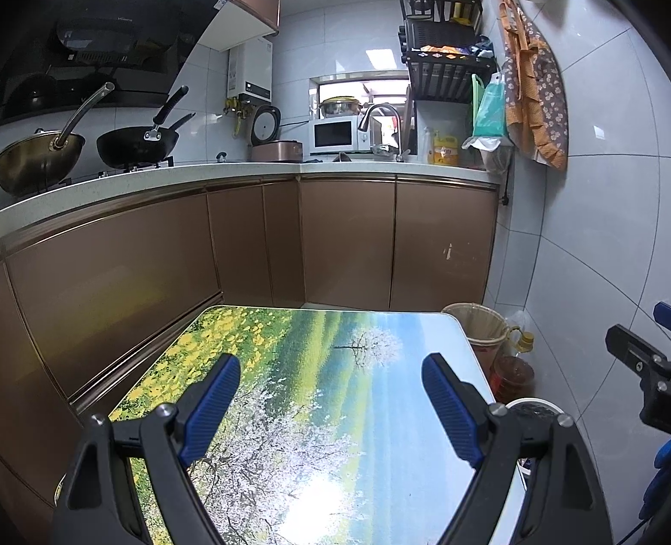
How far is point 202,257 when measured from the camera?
0.676 m

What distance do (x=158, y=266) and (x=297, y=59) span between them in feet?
5.850

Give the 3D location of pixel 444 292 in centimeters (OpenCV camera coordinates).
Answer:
(50.8, 9.0, 115.5)

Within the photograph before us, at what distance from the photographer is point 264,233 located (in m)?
0.976

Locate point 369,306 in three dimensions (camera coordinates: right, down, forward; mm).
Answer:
(170, 170, 1306)

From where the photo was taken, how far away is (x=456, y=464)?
22.3 centimetres

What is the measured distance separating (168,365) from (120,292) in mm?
203

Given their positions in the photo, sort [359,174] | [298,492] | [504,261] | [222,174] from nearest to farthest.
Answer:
1. [298,492]
2. [222,174]
3. [504,261]
4. [359,174]

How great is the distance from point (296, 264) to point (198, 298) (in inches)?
25.07

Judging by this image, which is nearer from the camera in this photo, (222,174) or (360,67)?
(222,174)

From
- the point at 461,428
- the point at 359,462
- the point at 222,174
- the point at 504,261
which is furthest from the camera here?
the point at 504,261

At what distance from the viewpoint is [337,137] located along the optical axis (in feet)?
5.100

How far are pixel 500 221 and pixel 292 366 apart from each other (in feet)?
3.196

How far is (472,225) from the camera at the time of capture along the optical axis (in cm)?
101.3

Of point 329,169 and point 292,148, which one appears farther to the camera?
point 292,148

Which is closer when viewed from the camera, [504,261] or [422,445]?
[422,445]

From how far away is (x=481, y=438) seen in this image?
0.198ft

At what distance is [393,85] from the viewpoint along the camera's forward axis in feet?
4.840

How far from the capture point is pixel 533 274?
2.690ft

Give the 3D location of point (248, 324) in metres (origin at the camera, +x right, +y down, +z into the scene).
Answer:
(-0.185, 0.109, 0.531)

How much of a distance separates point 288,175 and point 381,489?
1.126 metres

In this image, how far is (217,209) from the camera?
2.331 ft

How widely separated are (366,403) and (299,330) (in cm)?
22.2
